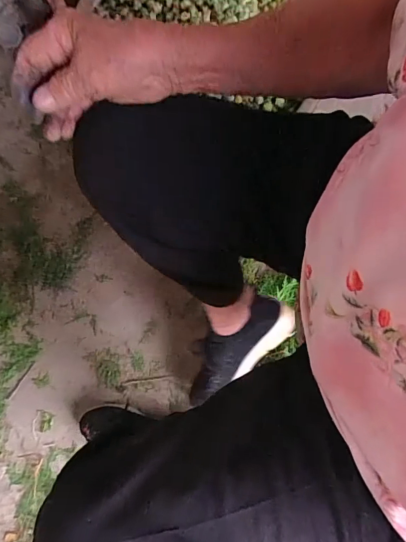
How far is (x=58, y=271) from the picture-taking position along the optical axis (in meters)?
0.779

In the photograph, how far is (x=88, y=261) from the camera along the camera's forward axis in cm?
77.9

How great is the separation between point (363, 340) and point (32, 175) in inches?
29.99

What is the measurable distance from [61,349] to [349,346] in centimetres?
61.7

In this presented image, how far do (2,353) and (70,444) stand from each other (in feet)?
0.698

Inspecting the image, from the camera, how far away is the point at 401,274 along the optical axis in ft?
0.728

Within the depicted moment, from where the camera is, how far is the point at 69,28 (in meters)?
0.298

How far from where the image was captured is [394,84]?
0.272 meters

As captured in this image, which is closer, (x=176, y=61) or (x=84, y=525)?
(x=84, y=525)

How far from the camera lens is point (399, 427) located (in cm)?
23.1

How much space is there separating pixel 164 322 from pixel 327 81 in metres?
0.536

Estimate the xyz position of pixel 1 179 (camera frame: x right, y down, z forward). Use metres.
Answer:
(-0.401, -0.180, 0.824)

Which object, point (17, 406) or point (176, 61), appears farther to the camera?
point (17, 406)

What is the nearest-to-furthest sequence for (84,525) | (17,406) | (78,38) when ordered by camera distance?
(84,525) → (78,38) → (17,406)

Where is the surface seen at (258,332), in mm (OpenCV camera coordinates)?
(95, 104, 638)

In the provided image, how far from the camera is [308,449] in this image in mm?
298

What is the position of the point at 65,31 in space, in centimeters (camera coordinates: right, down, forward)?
(-9.8, -17.2, 29.7)

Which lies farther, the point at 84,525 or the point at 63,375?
the point at 63,375

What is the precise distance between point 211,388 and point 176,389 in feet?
0.370

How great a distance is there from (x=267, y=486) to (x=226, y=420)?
59 mm

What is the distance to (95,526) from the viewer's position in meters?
0.265

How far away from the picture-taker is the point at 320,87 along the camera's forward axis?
32.5 cm

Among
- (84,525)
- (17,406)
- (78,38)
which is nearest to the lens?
(84,525)
